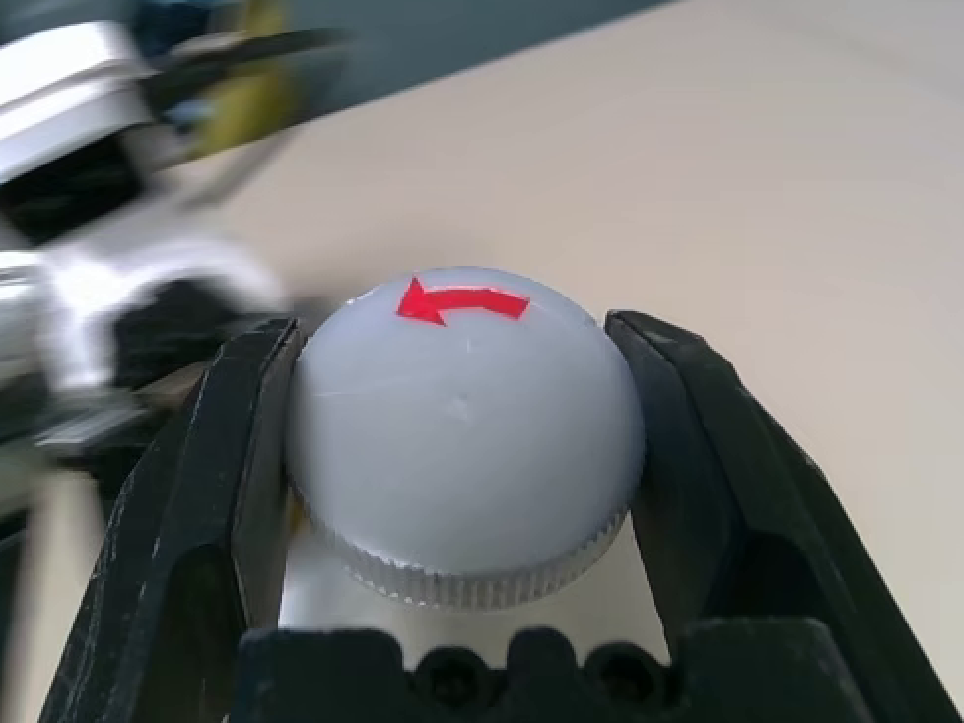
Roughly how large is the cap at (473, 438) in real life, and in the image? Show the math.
Real size ≈ 4.8 cm
Endpoints: (288, 438), (641, 438)
Apparent size = 641 - 288 = 353 px
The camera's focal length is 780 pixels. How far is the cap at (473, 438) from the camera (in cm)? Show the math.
Distance from the camera = focal length * real size / apparent size = 780 * 4.8 / 353 = 10.6 cm
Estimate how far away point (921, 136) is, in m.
0.452
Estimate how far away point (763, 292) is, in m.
0.383
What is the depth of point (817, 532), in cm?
7.8
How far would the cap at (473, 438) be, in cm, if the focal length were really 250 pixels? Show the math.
Distance from the camera = focal length * real size / apparent size = 250 * 4.8 / 353 = 3.4 cm
